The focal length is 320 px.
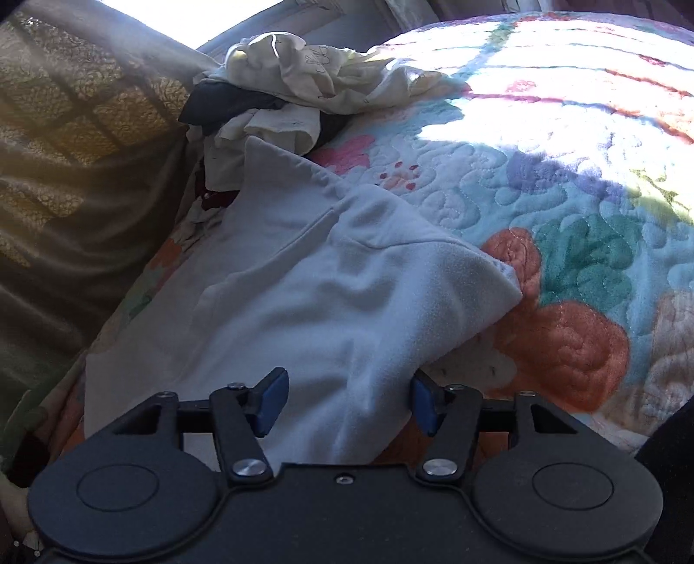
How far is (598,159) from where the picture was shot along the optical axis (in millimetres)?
177

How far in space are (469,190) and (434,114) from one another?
163 millimetres

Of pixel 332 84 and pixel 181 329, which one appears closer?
pixel 181 329

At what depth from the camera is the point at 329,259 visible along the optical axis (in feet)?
0.732

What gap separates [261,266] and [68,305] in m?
0.818

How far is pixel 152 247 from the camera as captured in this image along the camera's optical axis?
0.725 m

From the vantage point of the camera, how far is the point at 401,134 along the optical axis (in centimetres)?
33.7

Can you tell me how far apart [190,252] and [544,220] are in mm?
504

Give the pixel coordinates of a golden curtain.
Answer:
(78, 129)

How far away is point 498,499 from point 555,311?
0.143 meters

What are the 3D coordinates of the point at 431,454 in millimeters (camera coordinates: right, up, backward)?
(18, -32, -61)

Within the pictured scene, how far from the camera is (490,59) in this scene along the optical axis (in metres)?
0.372

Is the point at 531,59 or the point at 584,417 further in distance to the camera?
the point at 531,59

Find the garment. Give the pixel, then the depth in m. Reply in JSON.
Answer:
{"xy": [498, 282], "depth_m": 0.133}

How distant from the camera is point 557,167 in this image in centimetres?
19.7

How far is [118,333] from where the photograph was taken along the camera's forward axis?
0.481 meters

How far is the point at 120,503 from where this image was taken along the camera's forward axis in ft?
0.128

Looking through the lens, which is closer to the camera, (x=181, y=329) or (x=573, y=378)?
(x=573, y=378)

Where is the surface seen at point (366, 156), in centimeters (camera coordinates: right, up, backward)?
(2.5, 16.4, -34.2)
